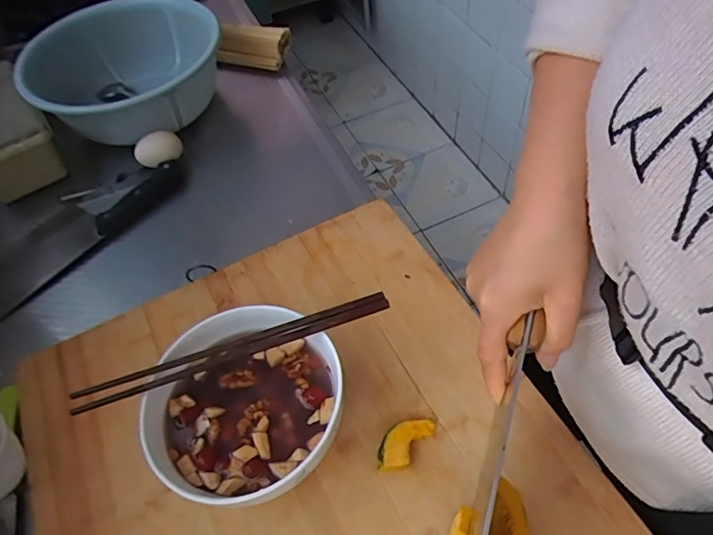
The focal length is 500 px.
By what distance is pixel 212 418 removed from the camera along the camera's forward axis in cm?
38.9

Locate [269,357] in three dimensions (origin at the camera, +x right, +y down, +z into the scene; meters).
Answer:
(-0.072, 0.075, 0.413)

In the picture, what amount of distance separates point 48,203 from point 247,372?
39.7 centimetres

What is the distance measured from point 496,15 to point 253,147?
3.009 feet

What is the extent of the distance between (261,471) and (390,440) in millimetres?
101

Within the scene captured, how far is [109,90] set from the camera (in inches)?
28.65

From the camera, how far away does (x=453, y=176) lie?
1.668m

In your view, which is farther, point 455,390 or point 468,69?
point 468,69

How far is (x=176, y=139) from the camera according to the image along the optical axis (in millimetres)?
632

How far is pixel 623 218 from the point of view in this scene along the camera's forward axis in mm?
235

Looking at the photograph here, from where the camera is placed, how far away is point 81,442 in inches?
16.80

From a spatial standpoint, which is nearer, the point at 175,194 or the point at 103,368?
the point at 103,368

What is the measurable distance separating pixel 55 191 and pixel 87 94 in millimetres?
175

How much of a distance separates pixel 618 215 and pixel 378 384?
26.4 cm

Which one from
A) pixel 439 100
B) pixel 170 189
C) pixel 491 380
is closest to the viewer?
pixel 491 380

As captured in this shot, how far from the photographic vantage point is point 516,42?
130.6 centimetres

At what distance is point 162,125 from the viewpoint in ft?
2.135

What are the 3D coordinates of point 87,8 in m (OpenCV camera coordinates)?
(-0.374, -0.362, 0.706)

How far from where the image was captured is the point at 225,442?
382 millimetres

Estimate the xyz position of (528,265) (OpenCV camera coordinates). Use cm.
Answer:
(10.5, -0.1, 30.2)

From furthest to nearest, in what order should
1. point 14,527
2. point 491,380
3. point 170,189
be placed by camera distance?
point 170,189
point 14,527
point 491,380

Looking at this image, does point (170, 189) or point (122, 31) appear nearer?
point (170, 189)

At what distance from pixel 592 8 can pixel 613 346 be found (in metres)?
0.211
